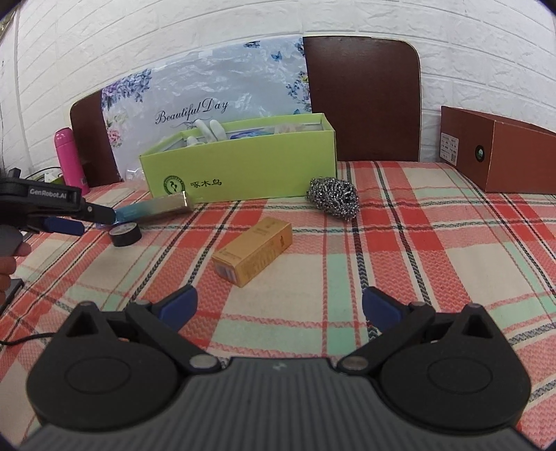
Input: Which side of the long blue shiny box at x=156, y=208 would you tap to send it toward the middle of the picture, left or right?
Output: Left
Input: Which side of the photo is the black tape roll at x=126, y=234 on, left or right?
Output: Left
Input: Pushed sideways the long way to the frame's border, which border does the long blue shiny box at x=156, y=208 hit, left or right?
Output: Right
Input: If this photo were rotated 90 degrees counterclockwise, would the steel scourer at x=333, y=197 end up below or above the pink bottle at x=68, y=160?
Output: Above
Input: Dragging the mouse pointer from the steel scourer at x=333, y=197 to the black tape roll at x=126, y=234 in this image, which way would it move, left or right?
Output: Left
